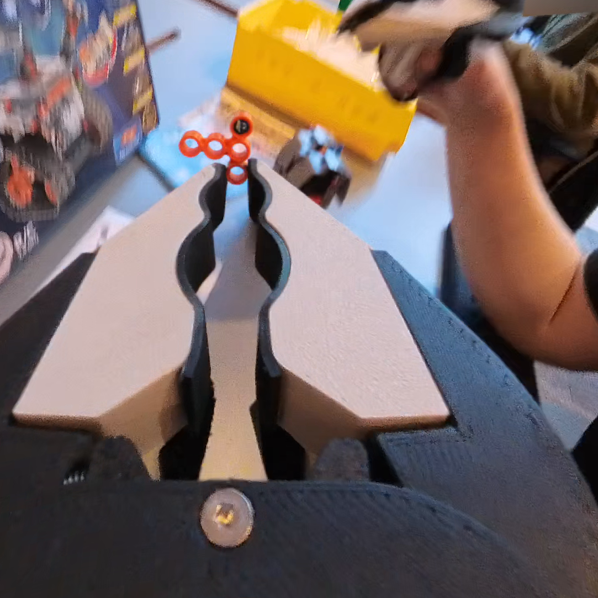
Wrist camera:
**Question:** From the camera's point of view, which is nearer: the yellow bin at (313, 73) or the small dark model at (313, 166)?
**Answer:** The small dark model is closest.

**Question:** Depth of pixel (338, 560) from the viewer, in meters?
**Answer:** Roughly 0.054 m.

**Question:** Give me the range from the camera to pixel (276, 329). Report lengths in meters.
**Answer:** It's 0.080 m away.

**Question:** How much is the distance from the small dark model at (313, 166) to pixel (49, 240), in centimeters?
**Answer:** It's about 24.7 cm.

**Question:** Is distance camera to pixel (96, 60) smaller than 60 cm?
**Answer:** yes

